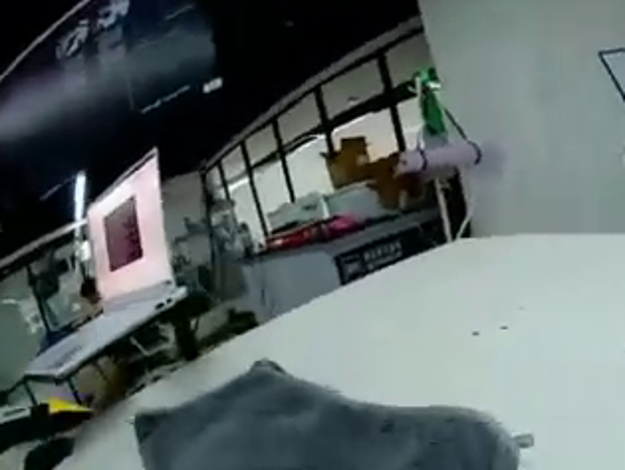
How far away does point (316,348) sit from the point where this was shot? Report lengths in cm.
57.5 cm
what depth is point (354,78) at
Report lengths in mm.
4256 mm
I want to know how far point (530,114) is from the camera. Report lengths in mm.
2312 mm
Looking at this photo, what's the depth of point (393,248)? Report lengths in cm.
254.5 cm
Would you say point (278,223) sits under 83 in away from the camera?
nope
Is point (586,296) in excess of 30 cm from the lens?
yep
